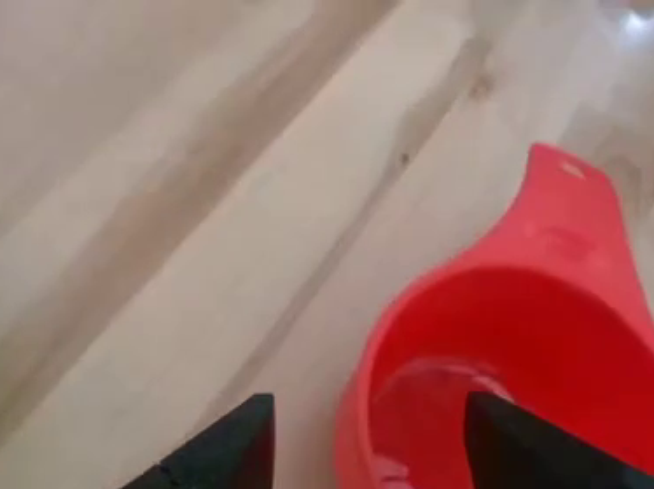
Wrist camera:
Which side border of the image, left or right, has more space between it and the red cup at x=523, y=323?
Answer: left
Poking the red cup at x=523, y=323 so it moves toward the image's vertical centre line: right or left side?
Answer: right
